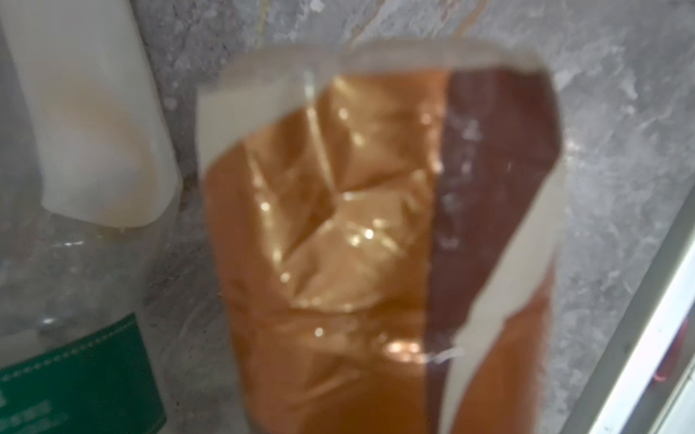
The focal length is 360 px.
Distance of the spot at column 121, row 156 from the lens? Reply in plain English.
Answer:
The z-distance from the camera to the spot at column 121, row 156 is 11.6 cm.
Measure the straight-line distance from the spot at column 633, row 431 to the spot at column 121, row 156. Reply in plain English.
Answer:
A string stretched from the spot at column 633, row 431 to the spot at column 121, row 156 would measure 17.1 cm.
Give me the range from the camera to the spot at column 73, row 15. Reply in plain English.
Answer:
From the viewpoint of this photo, the spot at column 73, row 15 is 11.4 cm away.
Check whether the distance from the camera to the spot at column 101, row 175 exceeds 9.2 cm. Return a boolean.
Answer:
true
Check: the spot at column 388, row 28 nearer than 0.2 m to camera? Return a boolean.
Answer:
true
